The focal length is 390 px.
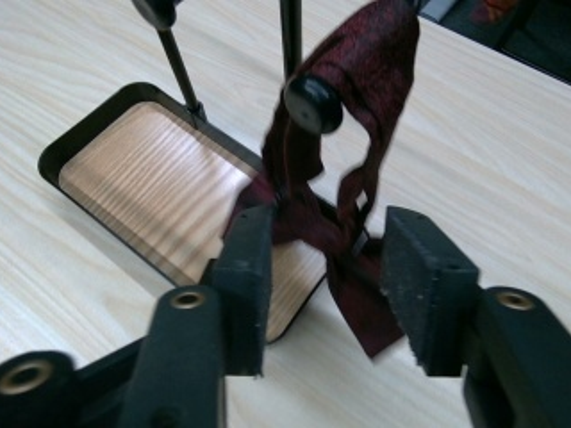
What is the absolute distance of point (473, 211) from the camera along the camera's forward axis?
0.28 metres

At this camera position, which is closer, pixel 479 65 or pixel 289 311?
pixel 289 311

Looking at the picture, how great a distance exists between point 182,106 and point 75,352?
0.580 ft

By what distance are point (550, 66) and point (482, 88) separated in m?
1.08

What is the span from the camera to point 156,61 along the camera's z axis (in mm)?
336

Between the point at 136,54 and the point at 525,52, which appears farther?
the point at 525,52

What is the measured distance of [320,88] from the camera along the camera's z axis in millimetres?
75

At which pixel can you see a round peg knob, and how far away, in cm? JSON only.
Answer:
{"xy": [314, 102], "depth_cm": 7.6}

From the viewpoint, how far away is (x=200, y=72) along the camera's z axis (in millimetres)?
331

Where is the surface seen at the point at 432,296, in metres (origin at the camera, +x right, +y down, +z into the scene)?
(0.028, 0.016, 0.073)

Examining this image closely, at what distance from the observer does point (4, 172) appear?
0.29 m

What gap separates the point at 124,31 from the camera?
352 millimetres

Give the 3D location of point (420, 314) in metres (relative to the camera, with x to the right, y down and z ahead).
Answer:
(0.027, 0.021, 0.078)

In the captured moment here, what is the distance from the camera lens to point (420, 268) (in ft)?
0.26

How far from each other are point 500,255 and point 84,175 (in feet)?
0.97

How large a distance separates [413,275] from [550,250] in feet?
0.79

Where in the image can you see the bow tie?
(359, 309)

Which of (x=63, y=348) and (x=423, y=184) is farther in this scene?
(x=423, y=184)

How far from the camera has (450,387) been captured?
0.743ft
